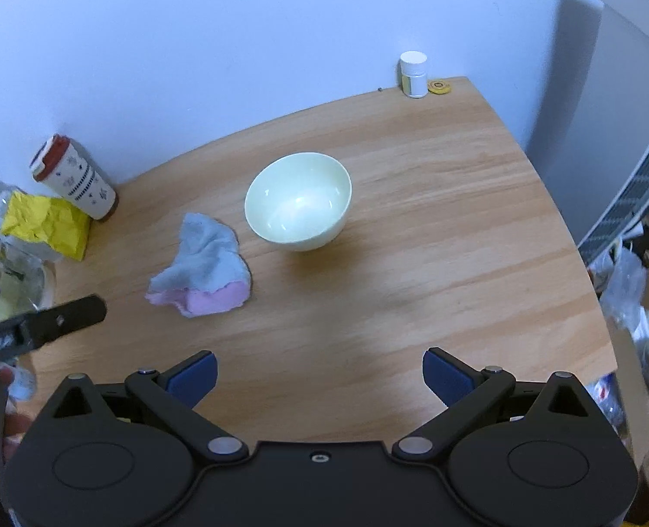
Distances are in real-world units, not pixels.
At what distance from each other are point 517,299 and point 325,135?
358mm

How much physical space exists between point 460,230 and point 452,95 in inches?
10.35

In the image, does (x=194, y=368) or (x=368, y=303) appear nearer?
(x=194, y=368)

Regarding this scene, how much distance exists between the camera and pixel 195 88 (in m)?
0.424

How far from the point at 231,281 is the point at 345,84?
1.186 ft

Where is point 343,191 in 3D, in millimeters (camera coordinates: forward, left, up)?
(359, -21, 80)

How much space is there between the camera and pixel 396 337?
13.38 inches

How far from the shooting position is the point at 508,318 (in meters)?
0.320

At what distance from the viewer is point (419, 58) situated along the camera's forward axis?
1.352 feet

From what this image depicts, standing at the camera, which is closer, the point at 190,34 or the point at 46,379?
the point at 190,34

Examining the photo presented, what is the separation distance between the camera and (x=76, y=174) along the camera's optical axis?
1.371ft

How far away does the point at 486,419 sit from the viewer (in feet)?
0.224

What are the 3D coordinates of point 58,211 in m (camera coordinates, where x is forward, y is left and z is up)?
(0.458, 0.499, 0.106)

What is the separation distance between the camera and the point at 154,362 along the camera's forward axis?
385 millimetres

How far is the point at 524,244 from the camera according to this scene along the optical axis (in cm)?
34.8

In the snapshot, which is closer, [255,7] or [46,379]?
[255,7]

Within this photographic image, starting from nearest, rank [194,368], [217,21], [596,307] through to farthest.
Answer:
[194,368], [596,307], [217,21]

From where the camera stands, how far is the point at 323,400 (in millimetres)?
328

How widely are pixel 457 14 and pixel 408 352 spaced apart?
492 millimetres

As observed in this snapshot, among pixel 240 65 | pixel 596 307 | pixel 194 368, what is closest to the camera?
pixel 194 368

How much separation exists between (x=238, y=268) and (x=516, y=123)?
0.664 m

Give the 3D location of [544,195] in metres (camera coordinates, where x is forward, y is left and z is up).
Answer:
(0.365, -0.300, 0.096)

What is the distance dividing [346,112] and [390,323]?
345 mm
